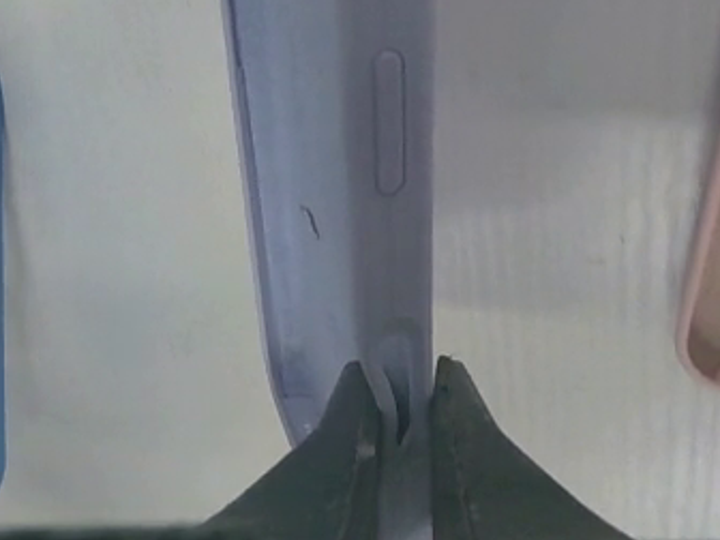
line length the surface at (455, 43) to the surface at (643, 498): 135 millimetres
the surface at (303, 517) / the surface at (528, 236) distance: 139 millimetres
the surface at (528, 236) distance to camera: 206 millimetres
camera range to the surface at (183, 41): 222 millimetres
